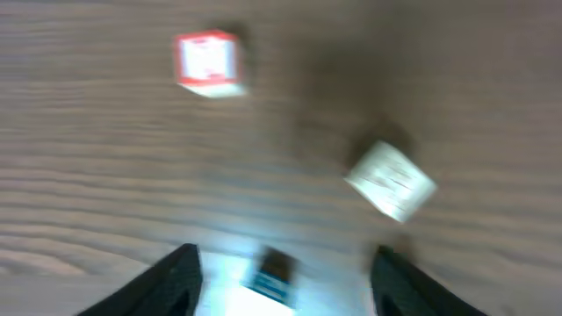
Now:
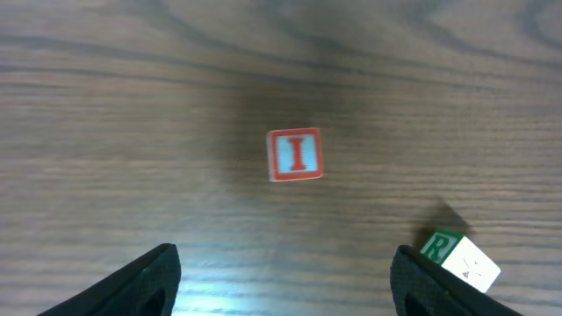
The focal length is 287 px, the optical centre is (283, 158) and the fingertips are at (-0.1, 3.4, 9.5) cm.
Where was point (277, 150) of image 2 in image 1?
[182, 54]
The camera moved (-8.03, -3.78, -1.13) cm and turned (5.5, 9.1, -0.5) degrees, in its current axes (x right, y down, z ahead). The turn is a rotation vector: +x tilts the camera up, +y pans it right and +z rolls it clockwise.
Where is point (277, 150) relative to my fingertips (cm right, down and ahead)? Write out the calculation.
In image 1: (182, 54)
Lens distortion: small
Without the rotation = (182, 54) rotated by (-5.5, -9.1, 0.5) degrees = (132, 77)
Shift in x = 132 - 277 = -145 px
Pixels from centre = 132 - 283 = -151 px
Depth = (focal length × move right - pixels from centre × move ahead) / shift = (287 × (-8.03) - (-151) × (-1.13)) / (-145) = (-2304.61 - 170.63) / (-145) = -2475.24 / (-145) = 17.1 cm
Right of the camera = (x - centre x) × depth / focal length = (277 - 283) × 17.1 / 287 = -0.4 cm
Down from the camera = (y - centre y) × depth / focal length = (150 - 158) × 17.1 / 287 = -0.5 cm
From the fingertips = (right, down, depth) - fingertips = (-0.4, -0.5, 17.1) - (-0.1, 3.4, 9.5) = (-0.3, -3.9, 7.6) cm
Between the fingers? no
